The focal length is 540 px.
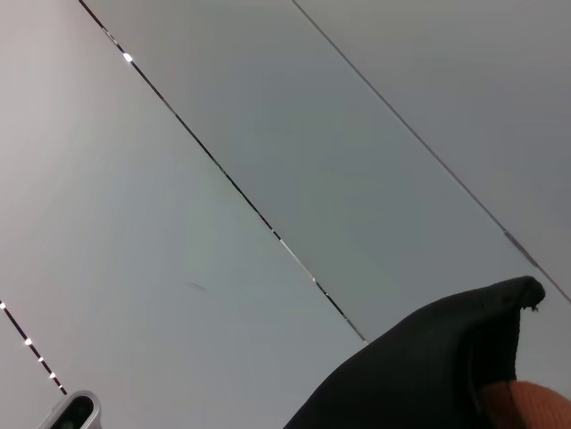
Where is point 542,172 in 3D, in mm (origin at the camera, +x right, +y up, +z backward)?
(238, 41, -517)

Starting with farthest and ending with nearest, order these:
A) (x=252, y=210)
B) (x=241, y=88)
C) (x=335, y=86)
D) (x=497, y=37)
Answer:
(x=252, y=210) > (x=241, y=88) > (x=335, y=86) > (x=497, y=37)

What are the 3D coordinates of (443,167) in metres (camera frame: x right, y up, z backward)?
(0.169, 0.053, -0.602)

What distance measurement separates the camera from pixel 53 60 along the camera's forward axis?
0.95 m

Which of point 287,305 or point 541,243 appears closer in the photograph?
point 541,243

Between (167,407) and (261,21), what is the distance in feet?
1.83

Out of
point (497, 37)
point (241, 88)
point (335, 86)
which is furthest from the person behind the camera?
point (241, 88)

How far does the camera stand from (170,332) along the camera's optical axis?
2.748 ft

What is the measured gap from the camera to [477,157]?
1.846 ft

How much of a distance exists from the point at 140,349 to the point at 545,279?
0.57 metres

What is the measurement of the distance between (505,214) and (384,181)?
0.16 m

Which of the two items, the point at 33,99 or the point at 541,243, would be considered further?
the point at 33,99

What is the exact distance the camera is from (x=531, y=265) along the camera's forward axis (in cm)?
58.0

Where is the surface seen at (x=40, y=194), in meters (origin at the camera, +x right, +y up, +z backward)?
(-0.394, 0.033, -0.858)

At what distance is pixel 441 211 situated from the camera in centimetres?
63.6

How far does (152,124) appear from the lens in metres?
0.96

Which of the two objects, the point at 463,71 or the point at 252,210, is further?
the point at 252,210

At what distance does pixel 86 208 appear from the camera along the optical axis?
87.1 cm

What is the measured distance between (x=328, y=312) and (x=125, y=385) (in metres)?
0.34

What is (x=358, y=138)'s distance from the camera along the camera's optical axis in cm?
67.7

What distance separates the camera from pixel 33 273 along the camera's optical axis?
0.81 m

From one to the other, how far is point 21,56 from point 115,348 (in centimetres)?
52.5

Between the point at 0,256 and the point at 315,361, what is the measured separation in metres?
0.51
